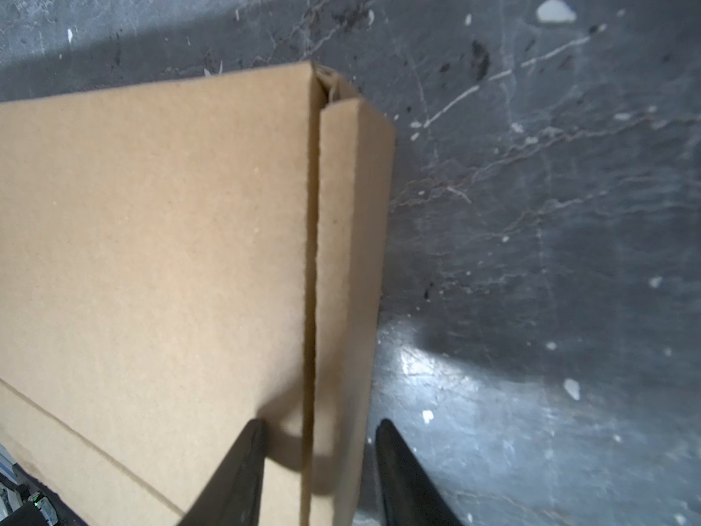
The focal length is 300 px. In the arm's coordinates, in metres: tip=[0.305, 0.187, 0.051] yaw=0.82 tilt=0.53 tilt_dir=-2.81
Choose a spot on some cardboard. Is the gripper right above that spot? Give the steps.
Cardboard: at (162, 222)
Where the gripper would land: (317, 432)
Offset right in the image ~ -0.050 m
Offset up in the image ~ 0.061 m
Image right, in the arm's axes = (cos(yaw), sin(yaw)) = (cos(0.82), sin(0.82)) = (0.682, 0.731)
Image up, in the arm's axes = (-sin(yaw), cos(yaw)) = (-0.731, 0.682)
Move = offset right * image right + offset up * image up = -0.050 * (0.682, 0.731) + 0.061 * (-0.731, 0.682) = (-0.079, 0.005) m
New position = tip + move = (0.305, 0.187) + (-0.079, 0.005) = (0.226, 0.192) m
Distance to move = sqrt((-0.079)**2 + 0.005**2) = 0.079 m
Lined up (within 0.02 m)? 0.079 >= 0.02, so no
